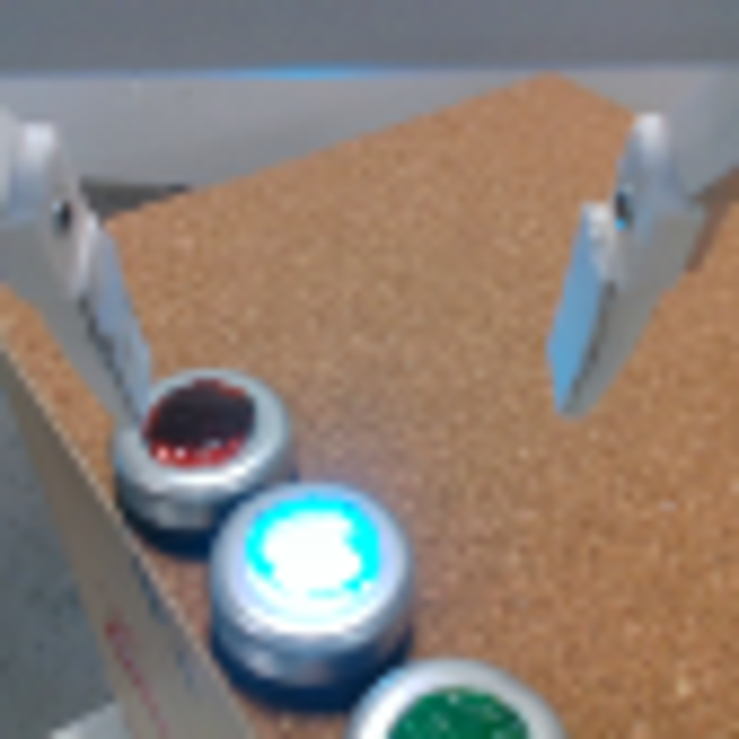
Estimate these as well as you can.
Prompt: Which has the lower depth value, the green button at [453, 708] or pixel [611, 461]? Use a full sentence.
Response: Of the green button at [453, 708] and pixel [611, 461], the lower depth value goes to the green button at [453, 708].

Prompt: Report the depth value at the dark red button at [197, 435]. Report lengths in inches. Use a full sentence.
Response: Along the camera's viewing axis, the dark red button at [197, 435] is 13.3 inches out.

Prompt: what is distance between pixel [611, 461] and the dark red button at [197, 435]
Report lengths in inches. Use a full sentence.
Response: In the real scene, pixel [611, 461] and the dark red button at [197, 435] are separated by 6.6 inches, point to point.

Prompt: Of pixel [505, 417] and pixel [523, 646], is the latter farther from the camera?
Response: no

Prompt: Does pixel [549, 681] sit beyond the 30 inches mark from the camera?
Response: no

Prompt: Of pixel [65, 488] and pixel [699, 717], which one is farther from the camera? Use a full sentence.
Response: Of pixel [699, 717] and pixel [65, 488], the one farther from the camera is pixel [65, 488].

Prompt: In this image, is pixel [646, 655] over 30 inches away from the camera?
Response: no

